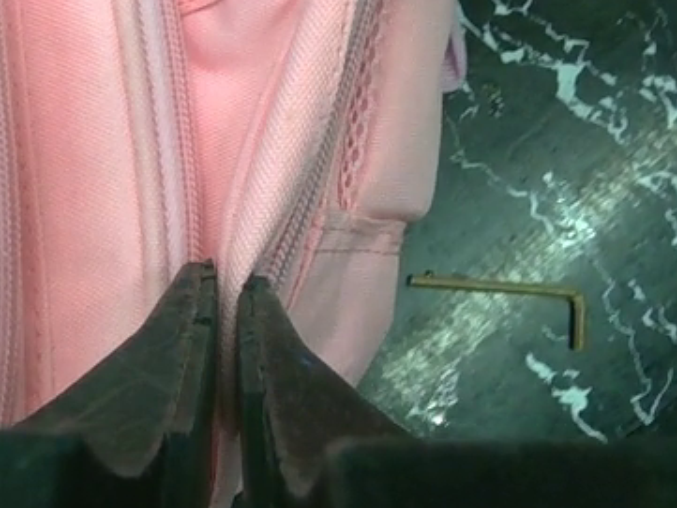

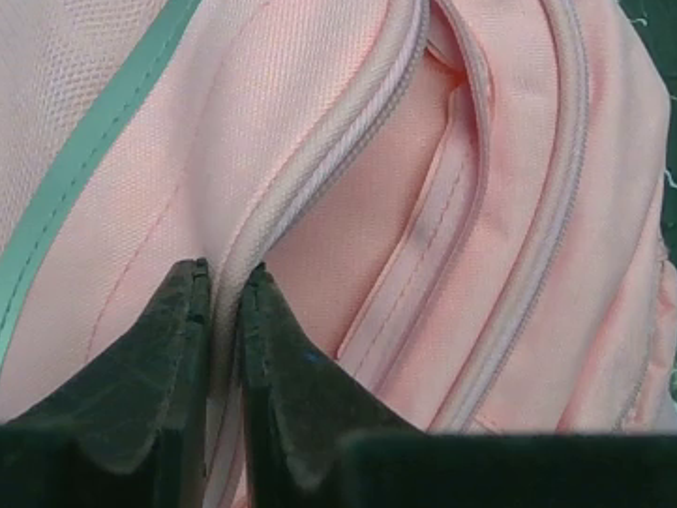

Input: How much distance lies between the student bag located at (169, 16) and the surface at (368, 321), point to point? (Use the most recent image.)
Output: The distance is about 9.5 cm.
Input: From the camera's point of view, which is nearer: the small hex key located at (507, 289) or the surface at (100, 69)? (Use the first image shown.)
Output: The surface at (100, 69) sits closer.
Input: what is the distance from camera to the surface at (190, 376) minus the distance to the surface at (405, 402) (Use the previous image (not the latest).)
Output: About -19.7 cm.
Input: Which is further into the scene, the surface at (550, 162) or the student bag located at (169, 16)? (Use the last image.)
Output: The surface at (550, 162).
